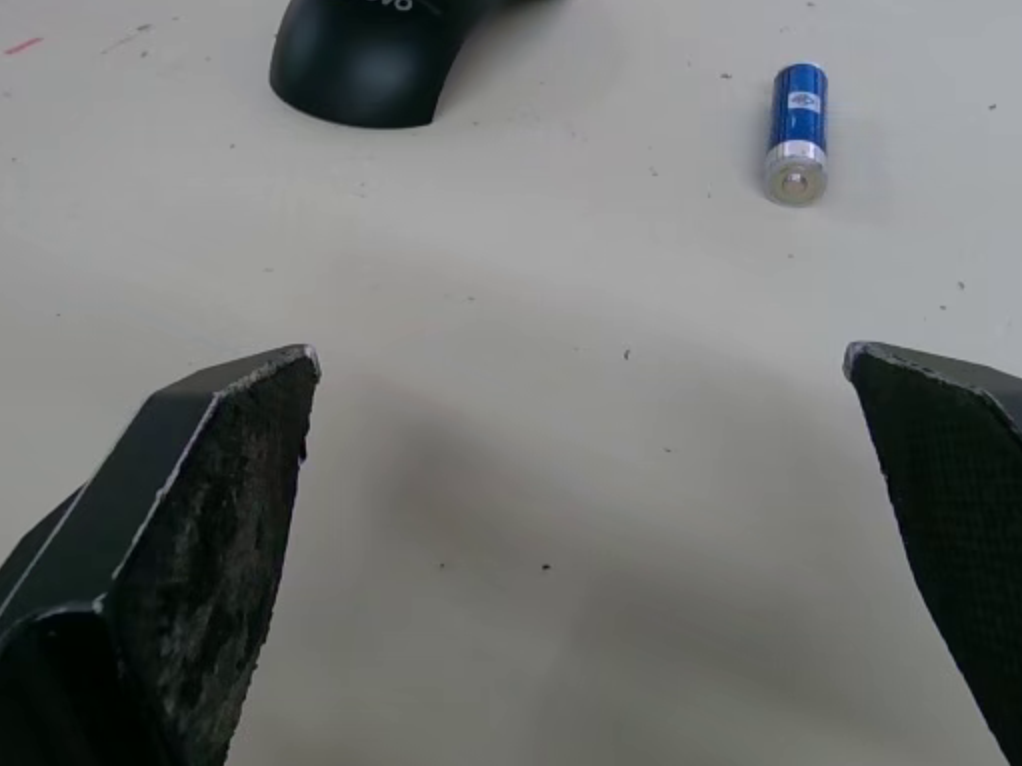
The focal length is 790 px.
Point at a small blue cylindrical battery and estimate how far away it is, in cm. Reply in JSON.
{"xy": [799, 111], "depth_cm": 18.4}
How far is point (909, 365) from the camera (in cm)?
9.0
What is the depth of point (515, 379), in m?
0.13
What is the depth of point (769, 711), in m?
0.09
